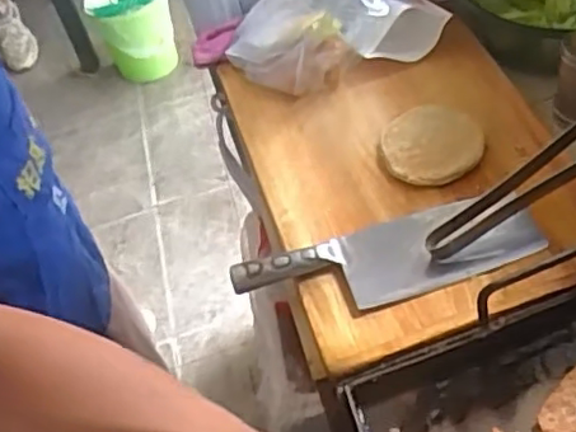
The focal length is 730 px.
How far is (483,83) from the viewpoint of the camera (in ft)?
2.85

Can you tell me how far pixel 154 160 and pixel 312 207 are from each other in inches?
55.01

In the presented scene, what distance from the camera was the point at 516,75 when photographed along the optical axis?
90.6cm

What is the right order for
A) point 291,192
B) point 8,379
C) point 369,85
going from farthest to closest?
point 369,85 → point 291,192 → point 8,379

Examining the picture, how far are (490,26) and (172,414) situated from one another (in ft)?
2.09

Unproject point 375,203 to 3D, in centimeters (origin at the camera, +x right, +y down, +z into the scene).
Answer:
(9.8, -1.5, 79.8)

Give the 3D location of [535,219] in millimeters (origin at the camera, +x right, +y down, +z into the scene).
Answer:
(254, 3, 725)

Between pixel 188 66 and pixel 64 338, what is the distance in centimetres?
209.8

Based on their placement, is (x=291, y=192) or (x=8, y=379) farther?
(x=291, y=192)

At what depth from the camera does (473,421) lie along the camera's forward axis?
64.3cm

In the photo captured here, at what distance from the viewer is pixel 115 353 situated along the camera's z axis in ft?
1.43

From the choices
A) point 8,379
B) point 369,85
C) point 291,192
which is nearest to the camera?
point 8,379

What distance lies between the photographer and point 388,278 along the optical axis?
715mm

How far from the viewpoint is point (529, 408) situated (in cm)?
63.4

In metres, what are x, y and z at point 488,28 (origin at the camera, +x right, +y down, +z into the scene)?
(0.251, -0.234, 0.869)

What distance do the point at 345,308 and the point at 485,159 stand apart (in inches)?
9.49

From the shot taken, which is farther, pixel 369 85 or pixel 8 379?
pixel 369 85

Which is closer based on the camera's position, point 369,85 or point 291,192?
point 291,192

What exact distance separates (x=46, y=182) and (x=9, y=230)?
89 millimetres

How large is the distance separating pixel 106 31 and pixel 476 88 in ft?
5.71

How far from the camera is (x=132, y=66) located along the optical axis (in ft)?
8.03

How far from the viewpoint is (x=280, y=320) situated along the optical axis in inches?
42.59

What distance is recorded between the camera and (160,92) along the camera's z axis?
2405 mm
